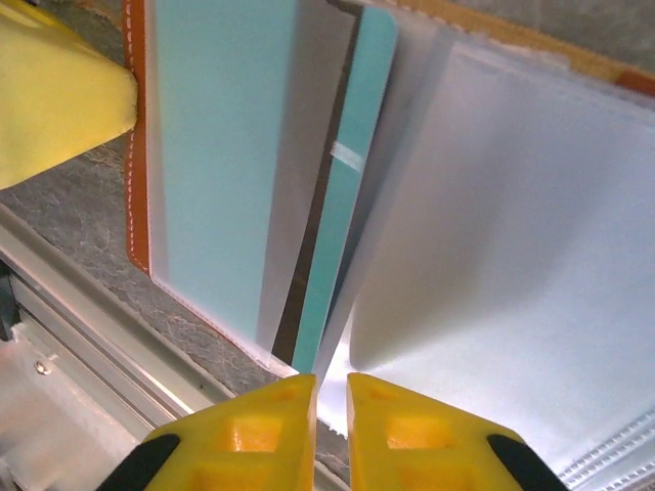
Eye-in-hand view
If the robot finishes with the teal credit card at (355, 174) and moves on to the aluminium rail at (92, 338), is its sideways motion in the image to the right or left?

left

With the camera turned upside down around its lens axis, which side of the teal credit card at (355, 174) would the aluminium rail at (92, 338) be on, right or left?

right

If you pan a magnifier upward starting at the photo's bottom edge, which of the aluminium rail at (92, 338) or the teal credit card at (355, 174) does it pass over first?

the aluminium rail

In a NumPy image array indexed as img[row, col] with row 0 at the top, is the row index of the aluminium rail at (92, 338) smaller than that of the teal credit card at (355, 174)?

no

